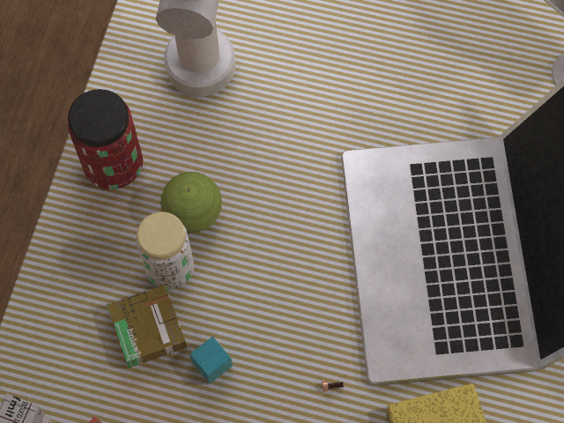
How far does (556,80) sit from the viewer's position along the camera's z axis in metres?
1.80

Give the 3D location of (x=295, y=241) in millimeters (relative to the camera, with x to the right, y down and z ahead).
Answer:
(18, 40, 1721)

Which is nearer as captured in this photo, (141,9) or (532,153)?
(532,153)

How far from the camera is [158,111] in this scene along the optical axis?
1796 millimetres

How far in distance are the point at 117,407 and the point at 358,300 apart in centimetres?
33.3

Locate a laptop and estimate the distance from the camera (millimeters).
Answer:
(461, 251), 1699 millimeters

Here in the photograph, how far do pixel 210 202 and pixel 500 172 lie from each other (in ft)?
1.27

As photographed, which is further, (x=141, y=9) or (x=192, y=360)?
(x=141, y=9)

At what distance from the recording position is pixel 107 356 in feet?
5.47

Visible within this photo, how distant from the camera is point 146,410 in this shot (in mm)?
1639

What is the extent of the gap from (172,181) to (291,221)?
0.17 m

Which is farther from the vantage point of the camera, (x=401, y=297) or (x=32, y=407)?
(x=401, y=297)

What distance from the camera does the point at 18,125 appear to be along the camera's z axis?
268.9 cm

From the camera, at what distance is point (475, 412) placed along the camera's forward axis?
5.233ft

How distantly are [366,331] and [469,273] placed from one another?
155 mm

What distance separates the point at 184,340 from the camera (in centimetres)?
164.4

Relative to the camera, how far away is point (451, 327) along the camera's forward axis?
166.0 cm

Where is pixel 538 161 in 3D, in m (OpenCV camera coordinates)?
(0.325, -0.063, 1.665)
